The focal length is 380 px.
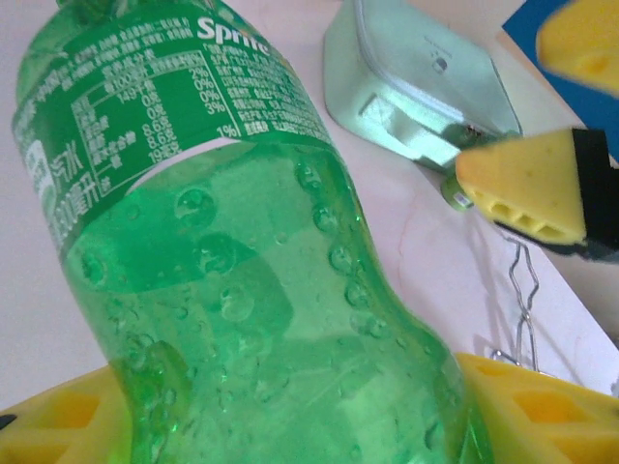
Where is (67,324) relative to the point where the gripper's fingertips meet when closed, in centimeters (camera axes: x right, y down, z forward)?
(-15.2, 2.3, 13.9)

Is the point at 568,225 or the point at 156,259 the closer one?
the point at 156,259

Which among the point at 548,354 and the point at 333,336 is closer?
the point at 333,336

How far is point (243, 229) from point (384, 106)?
40.8 centimetres

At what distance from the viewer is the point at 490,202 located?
178 millimetres

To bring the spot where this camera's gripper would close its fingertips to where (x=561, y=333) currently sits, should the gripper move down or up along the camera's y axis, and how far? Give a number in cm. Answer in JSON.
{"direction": "down", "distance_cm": 9.6}

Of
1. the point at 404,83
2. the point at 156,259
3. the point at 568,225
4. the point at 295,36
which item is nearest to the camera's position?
the point at 156,259

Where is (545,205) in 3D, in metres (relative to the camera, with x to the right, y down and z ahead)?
(0.108, -0.012, 0.172)

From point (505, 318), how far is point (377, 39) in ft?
1.167

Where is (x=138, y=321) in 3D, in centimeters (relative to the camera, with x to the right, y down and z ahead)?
(-2.8, 1.5, 6.2)

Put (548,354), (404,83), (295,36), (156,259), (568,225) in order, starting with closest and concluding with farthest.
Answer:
(156,259), (568,225), (404,83), (548,354), (295,36)

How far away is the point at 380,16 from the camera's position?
0.465 meters

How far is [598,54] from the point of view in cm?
9.8

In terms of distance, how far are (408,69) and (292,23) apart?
0.200 meters

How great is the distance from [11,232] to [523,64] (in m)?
0.659

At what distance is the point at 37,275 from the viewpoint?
9.35 inches

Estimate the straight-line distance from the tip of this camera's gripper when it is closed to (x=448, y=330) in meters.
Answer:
0.332

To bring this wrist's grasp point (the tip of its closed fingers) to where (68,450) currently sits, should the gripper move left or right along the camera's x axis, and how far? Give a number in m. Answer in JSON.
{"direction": "left", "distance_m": 0.037}

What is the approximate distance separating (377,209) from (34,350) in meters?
0.328

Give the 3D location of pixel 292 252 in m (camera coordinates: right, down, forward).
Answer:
(-0.003, 0.004, 0.066)

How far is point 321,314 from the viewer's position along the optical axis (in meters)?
0.064

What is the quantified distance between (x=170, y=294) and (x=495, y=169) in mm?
165

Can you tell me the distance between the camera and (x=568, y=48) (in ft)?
0.338

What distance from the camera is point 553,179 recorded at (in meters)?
0.175

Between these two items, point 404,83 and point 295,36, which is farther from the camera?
point 295,36

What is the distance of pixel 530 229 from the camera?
0.595 ft

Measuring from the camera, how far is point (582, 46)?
0.101 metres
